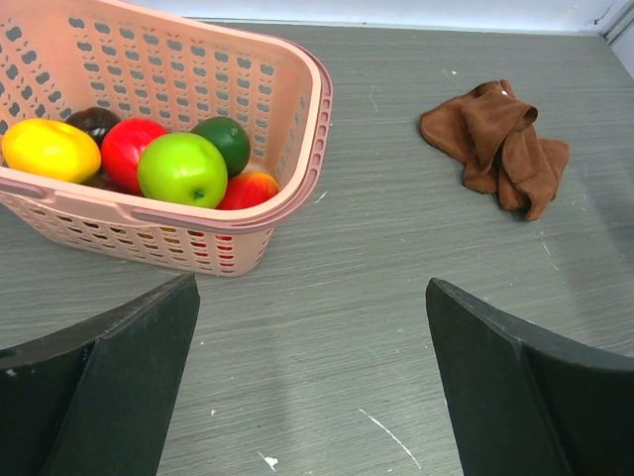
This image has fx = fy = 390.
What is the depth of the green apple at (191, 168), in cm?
32.9
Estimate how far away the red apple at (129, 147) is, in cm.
40.1
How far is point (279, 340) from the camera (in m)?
0.400
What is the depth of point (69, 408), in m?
0.072
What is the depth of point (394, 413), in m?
0.390
